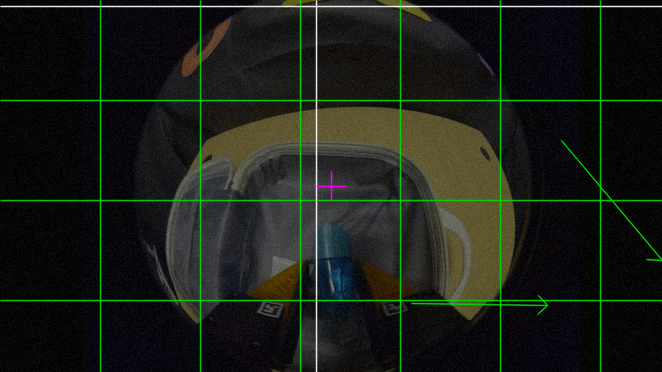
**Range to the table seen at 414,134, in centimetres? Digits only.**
33.2

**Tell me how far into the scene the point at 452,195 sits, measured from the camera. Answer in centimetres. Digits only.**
24.9

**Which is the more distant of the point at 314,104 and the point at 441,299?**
point at 314,104

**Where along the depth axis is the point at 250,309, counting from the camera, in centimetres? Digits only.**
6.2

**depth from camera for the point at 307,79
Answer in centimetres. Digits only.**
35.3

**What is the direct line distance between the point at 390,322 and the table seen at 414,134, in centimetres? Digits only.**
40.6

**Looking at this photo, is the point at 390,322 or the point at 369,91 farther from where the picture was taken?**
point at 369,91

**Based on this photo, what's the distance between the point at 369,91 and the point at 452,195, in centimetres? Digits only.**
38.7

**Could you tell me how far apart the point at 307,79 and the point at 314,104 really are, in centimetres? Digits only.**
9.6

